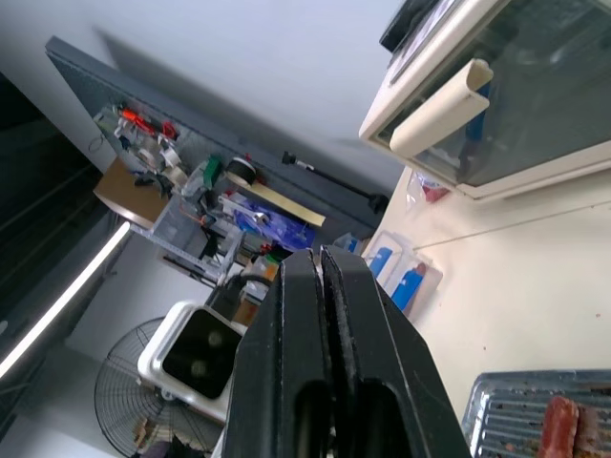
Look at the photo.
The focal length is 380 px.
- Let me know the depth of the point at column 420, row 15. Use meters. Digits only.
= 0.369
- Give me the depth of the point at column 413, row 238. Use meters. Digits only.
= 0.666
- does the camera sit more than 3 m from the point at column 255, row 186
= No.
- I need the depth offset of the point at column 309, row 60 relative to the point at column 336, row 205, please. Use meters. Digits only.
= -0.321
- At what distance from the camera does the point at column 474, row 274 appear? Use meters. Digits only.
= 0.450
